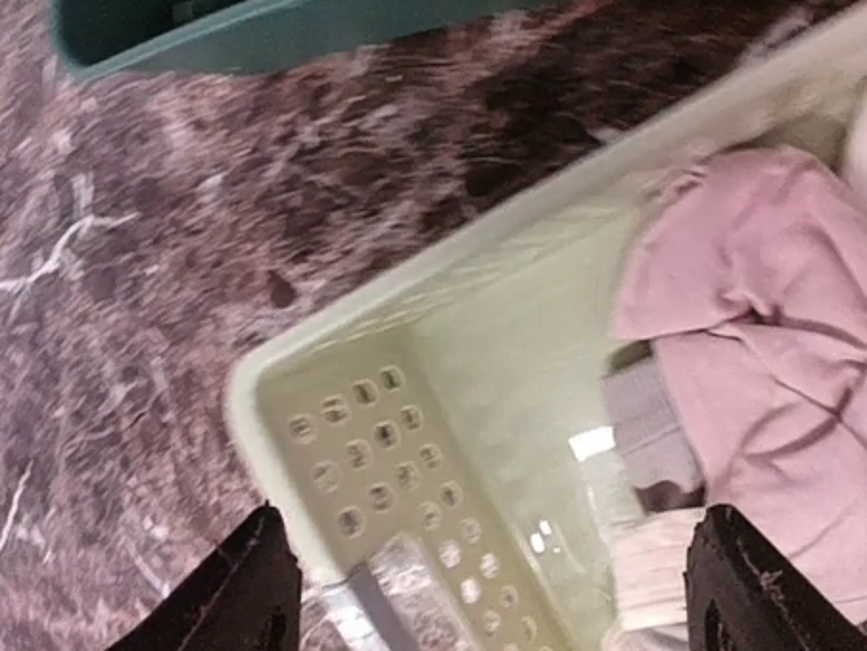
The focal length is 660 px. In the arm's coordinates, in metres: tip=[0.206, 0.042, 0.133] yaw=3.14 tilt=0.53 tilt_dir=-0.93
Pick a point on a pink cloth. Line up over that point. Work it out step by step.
Pink cloth: pixel (820, 365)
Where the gripper would land: (613, 398)
Gap right in the image: about 0.062 m
Gap up in the image: about 0.015 m
Image right, in the arm's axes = (cos(yaw), sin(yaw)) = (cos(3.14), sin(3.14)) = (-1.000, 0.002)
Image up, in the arm's axes = (-sin(yaw), cos(yaw)) = (-0.002, -1.000)
Move = gap right * image right + gap up * image up = 0.062 * (-1.000, 0.002) + 0.015 * (-0.002, -1.000) = (-0.062, -0.015) m
Target = tip + move = (0.206, 0.042) + (-0.062, -0.015) = (0.144, 0.027) m
Length of the move = sqrt((-0.062)^2 + (-0.015)^2) = 0.064 m
Lined up before the move (within 0.02 m)? 0.064 >= 0.02, so no
